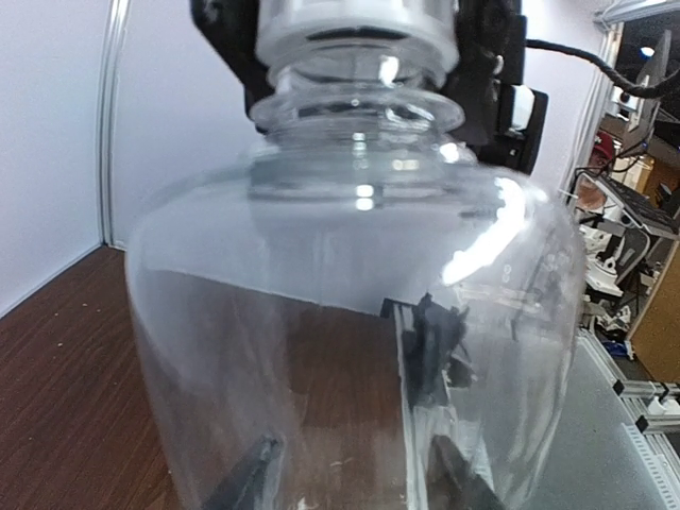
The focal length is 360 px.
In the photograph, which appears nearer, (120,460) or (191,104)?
(120,460)

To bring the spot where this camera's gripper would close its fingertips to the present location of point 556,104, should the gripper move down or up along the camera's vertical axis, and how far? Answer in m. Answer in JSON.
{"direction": "up", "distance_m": 0.371}

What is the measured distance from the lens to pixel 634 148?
51.6cm

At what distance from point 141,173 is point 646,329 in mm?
3238

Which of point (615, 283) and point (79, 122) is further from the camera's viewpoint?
point (615, 283)

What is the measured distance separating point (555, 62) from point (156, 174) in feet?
2.849

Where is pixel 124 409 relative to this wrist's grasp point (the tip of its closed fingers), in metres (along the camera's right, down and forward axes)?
(-0.291, 0.133, 0.281)

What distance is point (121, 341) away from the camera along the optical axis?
18.81 inches

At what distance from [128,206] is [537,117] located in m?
0.845

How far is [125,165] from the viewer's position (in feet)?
2.280

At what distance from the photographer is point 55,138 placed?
20.03 inches

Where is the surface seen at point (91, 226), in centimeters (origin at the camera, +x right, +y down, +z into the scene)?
(-61.0, -9.2, 69.6)

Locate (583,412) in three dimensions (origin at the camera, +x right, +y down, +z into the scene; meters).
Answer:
(0.436, 0.273, 0.528)

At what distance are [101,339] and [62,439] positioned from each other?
0.648 feet

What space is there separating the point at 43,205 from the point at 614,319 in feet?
11.651

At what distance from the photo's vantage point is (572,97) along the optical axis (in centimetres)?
56.6

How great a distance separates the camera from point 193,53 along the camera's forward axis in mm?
589

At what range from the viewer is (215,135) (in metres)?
0.659

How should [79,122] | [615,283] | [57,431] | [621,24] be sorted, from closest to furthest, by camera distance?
1. [57,431]
2. [621,24]
3. [79,122]
4. [615,283]

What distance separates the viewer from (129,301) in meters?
0.569

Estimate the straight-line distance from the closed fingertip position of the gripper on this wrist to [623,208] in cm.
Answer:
68.7

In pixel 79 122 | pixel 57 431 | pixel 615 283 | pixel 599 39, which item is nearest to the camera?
pixel 57 431

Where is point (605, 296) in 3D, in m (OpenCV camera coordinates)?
(0.942, 0.115, 1.083)

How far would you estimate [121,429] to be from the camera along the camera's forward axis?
347 mm

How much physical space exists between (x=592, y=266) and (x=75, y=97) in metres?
1.611

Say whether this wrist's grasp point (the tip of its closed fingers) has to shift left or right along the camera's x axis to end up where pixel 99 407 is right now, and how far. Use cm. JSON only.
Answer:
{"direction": "left", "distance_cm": 32.5}

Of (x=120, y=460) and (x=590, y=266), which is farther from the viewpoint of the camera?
(x=590, y=266)
